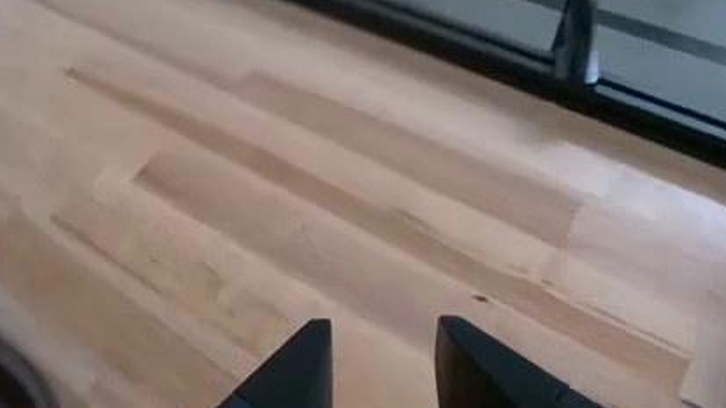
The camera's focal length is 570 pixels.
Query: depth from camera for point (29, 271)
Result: 29.5 cm.
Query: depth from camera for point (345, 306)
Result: 28.1 cm.
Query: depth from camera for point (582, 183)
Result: 32.4 cm.
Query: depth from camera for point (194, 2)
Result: 43.2 cm.
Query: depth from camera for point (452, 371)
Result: 8.9 cm.
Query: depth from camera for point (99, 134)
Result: 35.3 cm.
